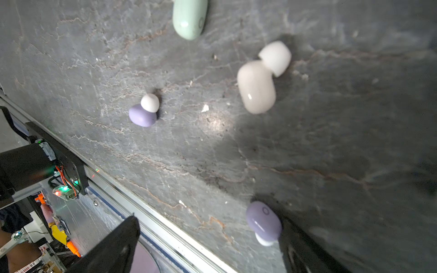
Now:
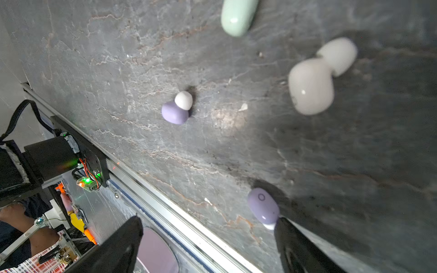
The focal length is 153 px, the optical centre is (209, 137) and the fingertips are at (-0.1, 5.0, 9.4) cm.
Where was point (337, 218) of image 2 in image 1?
[295, 213]
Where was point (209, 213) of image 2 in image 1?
[185, 215]
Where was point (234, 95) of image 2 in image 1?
[196, 97]
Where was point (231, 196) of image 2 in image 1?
[202, 197]
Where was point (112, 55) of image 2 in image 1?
[82, 59]
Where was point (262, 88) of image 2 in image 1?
[219, 90]
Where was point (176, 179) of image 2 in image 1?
[151, 183]
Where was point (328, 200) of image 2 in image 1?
[286, 195]
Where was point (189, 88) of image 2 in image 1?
[155, 90]
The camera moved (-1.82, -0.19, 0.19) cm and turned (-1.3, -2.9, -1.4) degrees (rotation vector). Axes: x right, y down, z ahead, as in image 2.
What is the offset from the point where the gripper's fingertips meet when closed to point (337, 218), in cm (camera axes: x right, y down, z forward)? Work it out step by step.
In image 1: (295, 213)
Lens distortion: small
Corrected for the turn = (295, 213) rotated by (1.3, 2.9, 1.4) degrees = (303, 213)
Parallax in x = 303 − 337 = -34 px
Pixels from centre = 303 − 209 = 94 px
Depth = (focal length × move right − pixels from centre × move ahead) / parallax = (153 × (-1.82) − 94 × 0.19) / (-34) = (-278.46 − 17.86) / (-34) = -296.32 / (-34) = 8.7 cm
Right of the camera ≈ 7.3 cm
Down from the camera ≈ 4.3 cm
From the fingertips = (right, down, depth) − fingertips = (7.3, 4.3, 8.7) − (-0.1, 5.0, 9.4) = (7.4, -0.7, -0.7) cm
Between the fingers? no
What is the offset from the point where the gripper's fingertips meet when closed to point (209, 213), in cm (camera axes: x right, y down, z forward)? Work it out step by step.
In image 1: (185, 215)
Lens distortion: small
Corrected for the turn = (185, 215) rotated by (1.3, 2.9, 1.4) degrees = (191, 210)
Parallax in x = 191 − 209 = -18 px
Pixels from centre = 191 − 209 = -18 px
Depth = (focal length × move right − pixels from centre × move ahead) / parallax = (153 × (-1.82) − (-18) × 0.19) / (-18) = (-278.46 − (-3.42)) / (-18) = -275.04 / (-18) = 15.3 cm
Right of the camera ≈ 0.1 cm
Down from the camera ≈ 7.2 cm
From the fingertips = (right, down, depth) − fingertips = (0.1, 7.2, 15.3) − (-0.1, 5.0, 9.4) = (0.2, 2.2, 5.9) cm
Between the fingers? no
